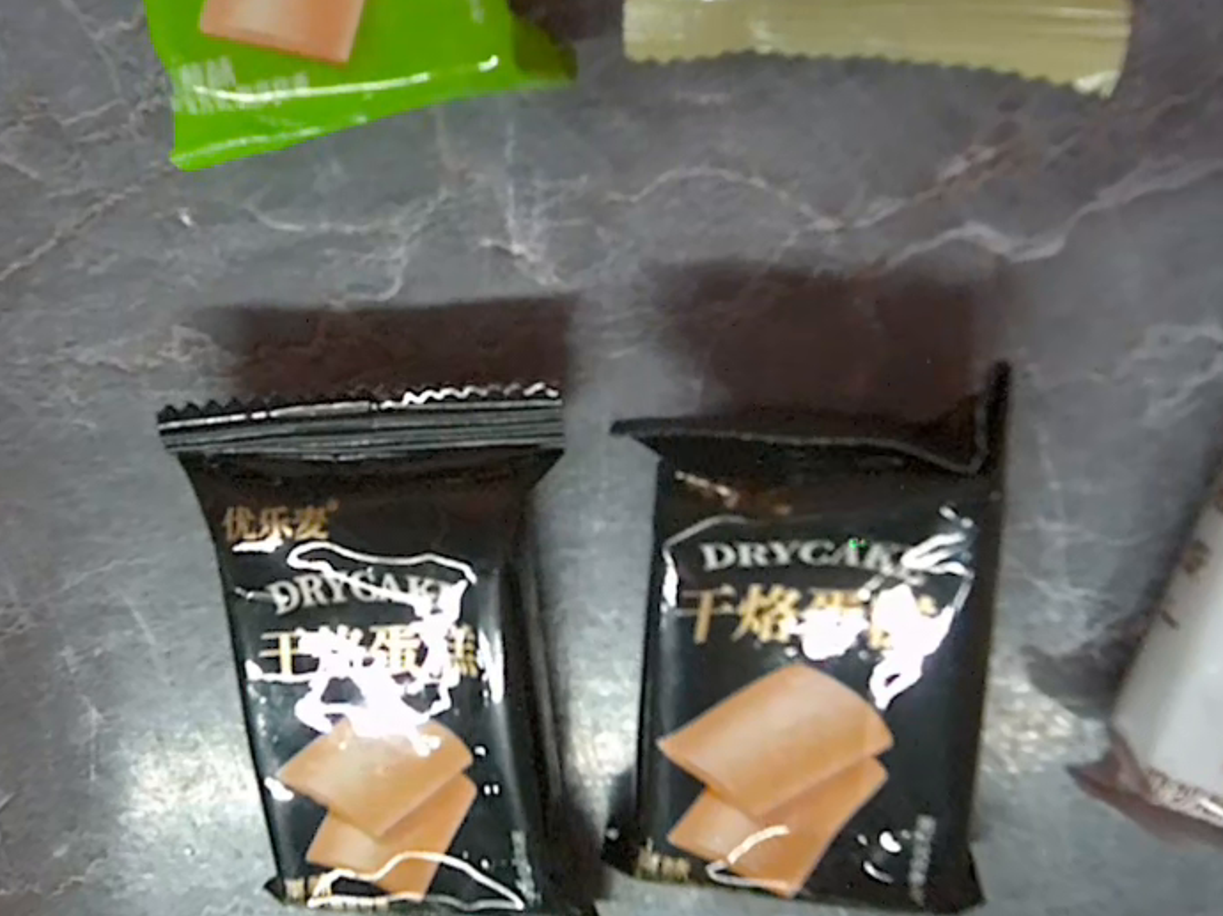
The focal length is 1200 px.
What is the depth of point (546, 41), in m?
0.143
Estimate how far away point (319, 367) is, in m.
0.172
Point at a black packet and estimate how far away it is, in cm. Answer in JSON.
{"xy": [821, 525], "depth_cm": 14.2}
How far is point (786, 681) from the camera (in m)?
0.153
